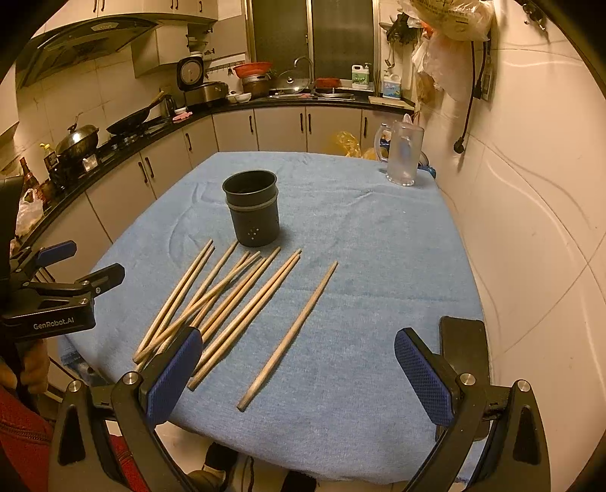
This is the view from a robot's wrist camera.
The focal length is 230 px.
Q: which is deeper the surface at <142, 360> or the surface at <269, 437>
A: In terms of distance to the camera, between the surface at <142, 360> and the surface at <269, 437> the larger belongs to the surface at <142, 360>.
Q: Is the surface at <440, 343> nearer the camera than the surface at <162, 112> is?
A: Yep.
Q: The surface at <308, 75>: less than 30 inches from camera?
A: Nope.
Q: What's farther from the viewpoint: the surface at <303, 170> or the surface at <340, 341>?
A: Depth comparison of the surface at <303, 170> and the surface at <340, 341>: the farther is the surface at <303, 170>.
